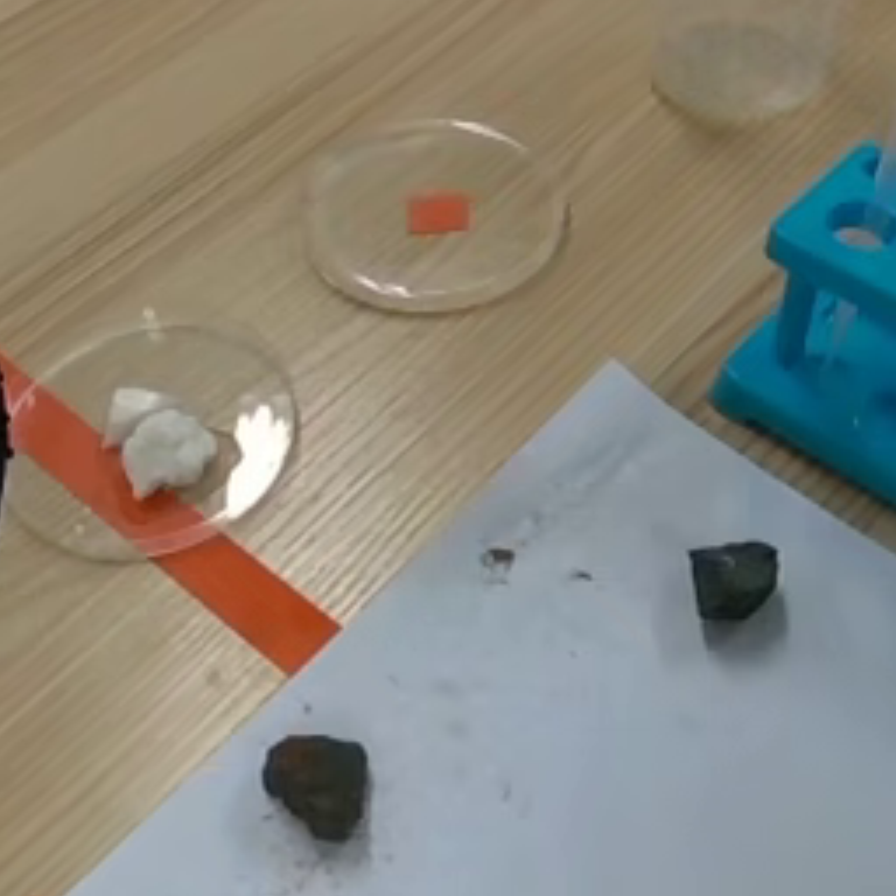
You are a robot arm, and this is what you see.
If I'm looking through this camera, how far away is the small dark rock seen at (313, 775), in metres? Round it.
0.33

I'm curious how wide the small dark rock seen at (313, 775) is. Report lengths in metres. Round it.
0.02

